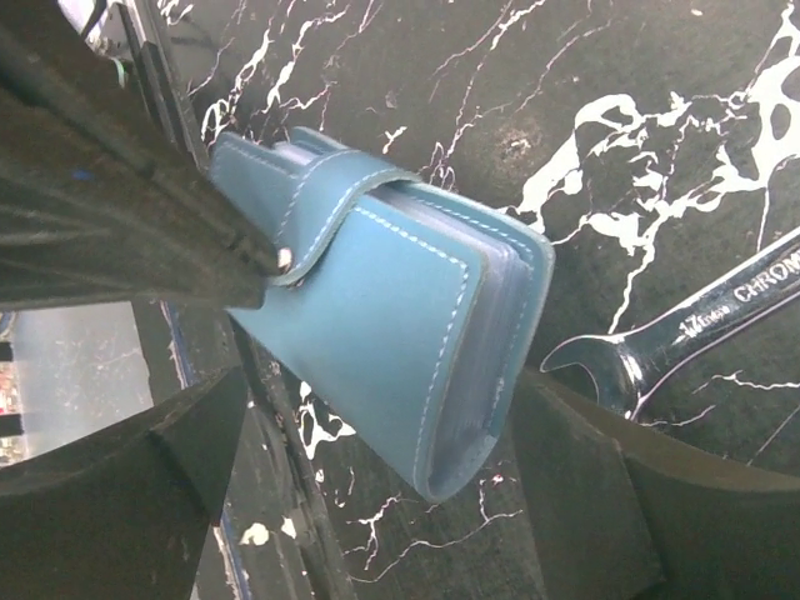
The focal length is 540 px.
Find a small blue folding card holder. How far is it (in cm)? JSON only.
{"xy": [398, 318], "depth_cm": 11.6}
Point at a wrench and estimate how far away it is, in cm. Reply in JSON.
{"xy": [633, 359], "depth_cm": 17.1}
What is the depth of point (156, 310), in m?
0.414
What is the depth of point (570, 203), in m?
0.188
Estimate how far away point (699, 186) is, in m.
0.160
